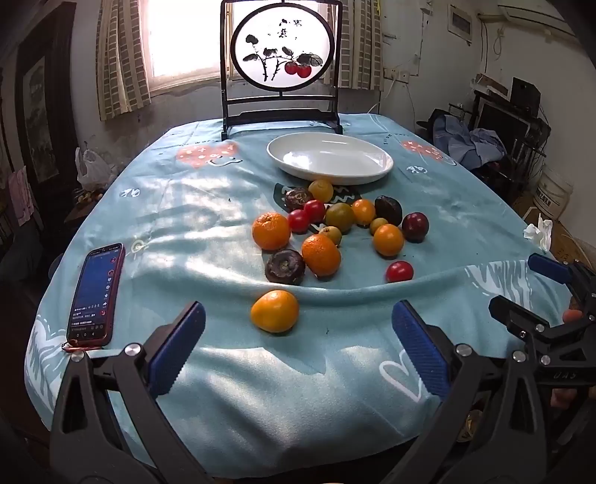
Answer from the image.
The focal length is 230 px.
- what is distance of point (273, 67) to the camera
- Its depth is about 54.4 cm.
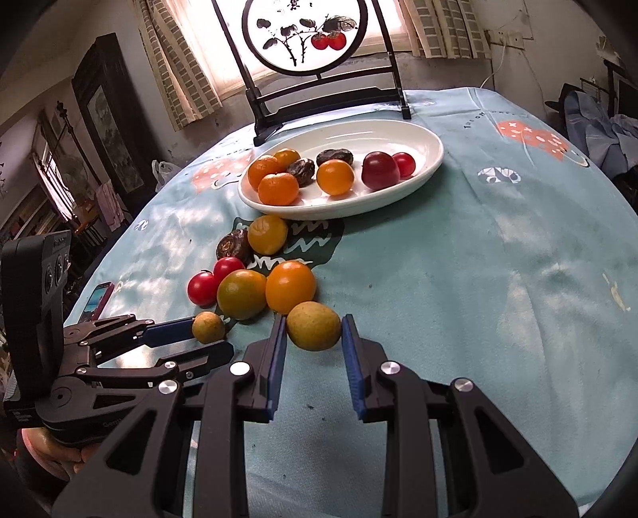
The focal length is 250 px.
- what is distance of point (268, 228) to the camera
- Its depth is about 22.0 cm.
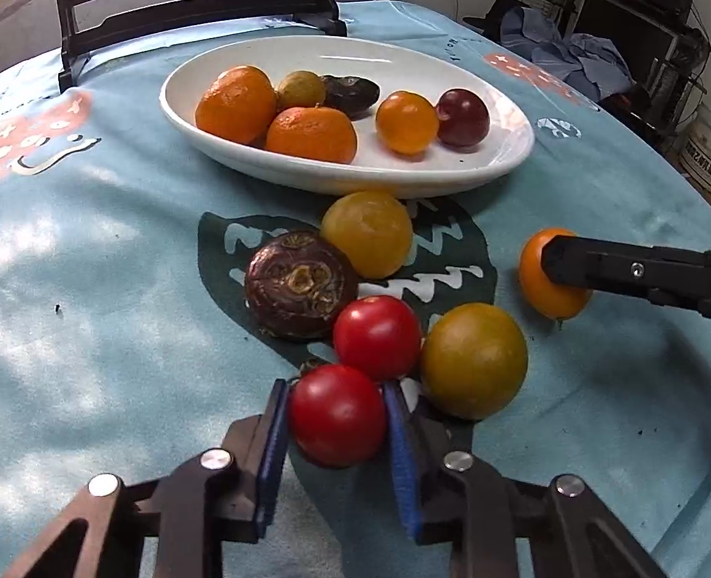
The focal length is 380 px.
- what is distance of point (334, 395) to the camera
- Its depth is about 10.5 cm.
